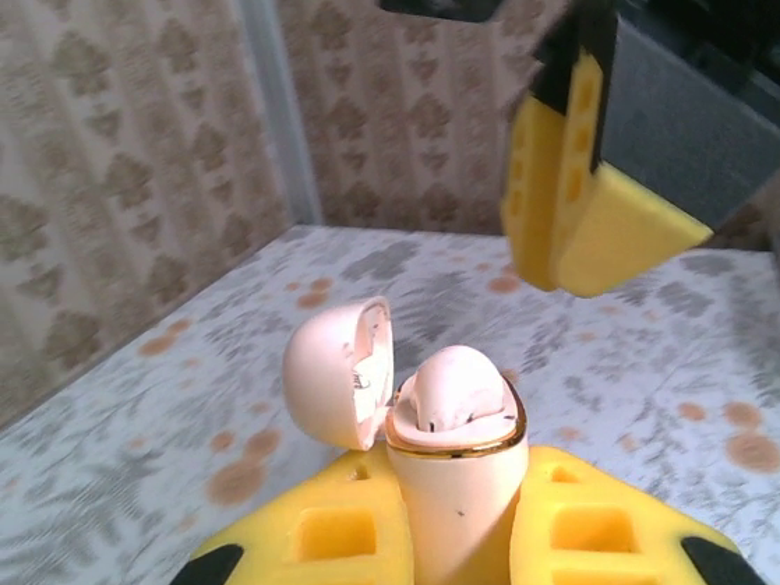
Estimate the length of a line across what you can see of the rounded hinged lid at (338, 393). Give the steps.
True span ≈ 2.1 cm
Endpoints: (338, 306), (338, 446)
Apparent span = 446 − 306 = 140 px
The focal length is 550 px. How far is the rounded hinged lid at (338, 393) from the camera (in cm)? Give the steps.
Distance from the camera = focal length × true span ÷ apparent span = 550 × 2.1 ÷ 140 = 8.2 cm
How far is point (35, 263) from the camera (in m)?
0.569
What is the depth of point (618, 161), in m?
0.130
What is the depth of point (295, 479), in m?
0.427
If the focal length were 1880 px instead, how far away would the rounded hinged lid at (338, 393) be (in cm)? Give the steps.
Distance from the camera = focal length × true span ÷ apparent span = 1880 × 2.1 ÷ 140 = 28.2 cm
